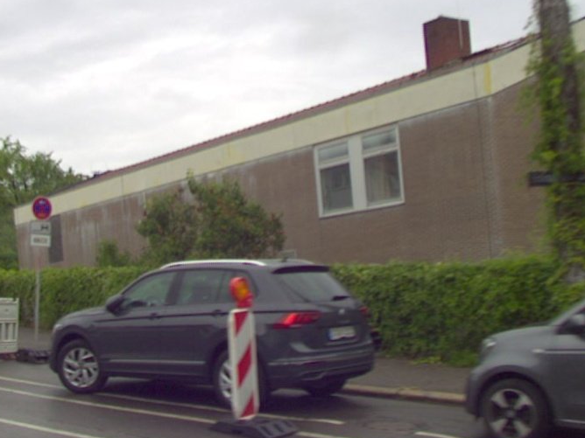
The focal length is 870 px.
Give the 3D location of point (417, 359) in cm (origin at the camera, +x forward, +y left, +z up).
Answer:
(1267, -174, -196)

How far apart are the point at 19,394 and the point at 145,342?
6.33 feet

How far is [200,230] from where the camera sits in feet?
53.2

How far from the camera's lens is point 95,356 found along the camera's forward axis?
10.7m

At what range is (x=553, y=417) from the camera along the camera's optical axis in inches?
299

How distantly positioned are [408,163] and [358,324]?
14002mm

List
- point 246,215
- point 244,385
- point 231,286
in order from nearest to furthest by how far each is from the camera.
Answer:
point 231,286 → point 244,385 → point 246,215

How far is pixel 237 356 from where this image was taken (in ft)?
27.0

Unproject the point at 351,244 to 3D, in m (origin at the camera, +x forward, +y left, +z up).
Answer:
(25.17, -1.61, -0.72)

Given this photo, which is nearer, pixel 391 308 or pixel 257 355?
pixel 257 355

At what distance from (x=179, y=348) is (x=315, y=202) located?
1657 centimetres

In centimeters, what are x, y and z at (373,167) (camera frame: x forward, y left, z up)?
(2500, -217, 138)

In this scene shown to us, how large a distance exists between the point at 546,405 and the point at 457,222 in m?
15.1

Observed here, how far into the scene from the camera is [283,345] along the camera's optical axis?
908 cm

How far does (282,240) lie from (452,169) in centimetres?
705

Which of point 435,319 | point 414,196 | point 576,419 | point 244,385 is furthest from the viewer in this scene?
point 414,196

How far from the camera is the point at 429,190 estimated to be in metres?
23.2

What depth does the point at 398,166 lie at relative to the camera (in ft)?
78.4

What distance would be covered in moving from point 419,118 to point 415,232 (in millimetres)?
2880

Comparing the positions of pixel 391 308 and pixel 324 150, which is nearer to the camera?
pixel 391 308

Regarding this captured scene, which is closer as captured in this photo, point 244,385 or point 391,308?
point 244,385

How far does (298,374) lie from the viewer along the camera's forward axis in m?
9.04

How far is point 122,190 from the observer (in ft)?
112
